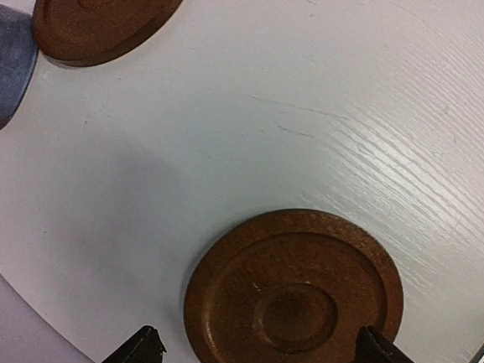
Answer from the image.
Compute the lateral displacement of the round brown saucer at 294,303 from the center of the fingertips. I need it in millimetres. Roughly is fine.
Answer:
right 17 millimeters
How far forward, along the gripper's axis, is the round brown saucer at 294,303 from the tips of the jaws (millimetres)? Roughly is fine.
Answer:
36 millimeters
